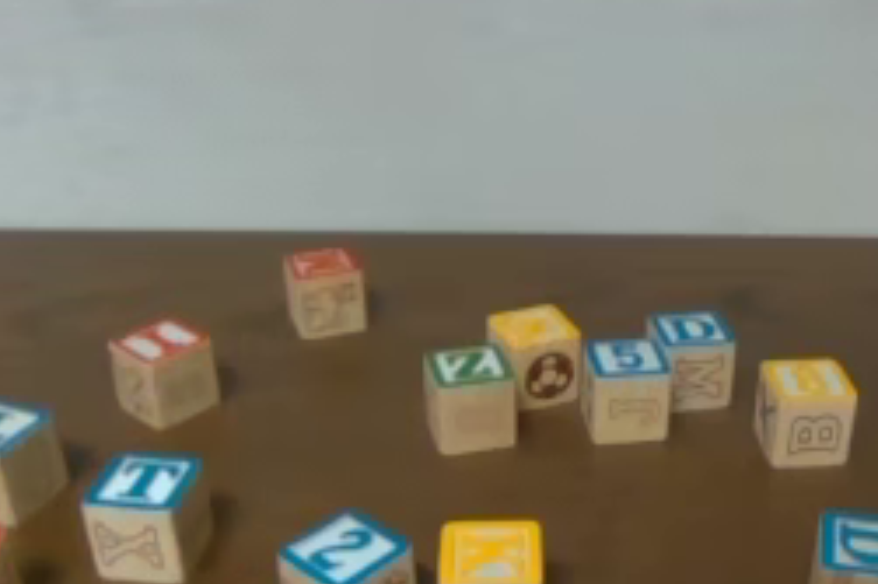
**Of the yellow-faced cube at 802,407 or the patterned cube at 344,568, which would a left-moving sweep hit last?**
the patterned cube

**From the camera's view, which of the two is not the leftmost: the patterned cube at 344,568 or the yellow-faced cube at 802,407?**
the yellow-faced cube

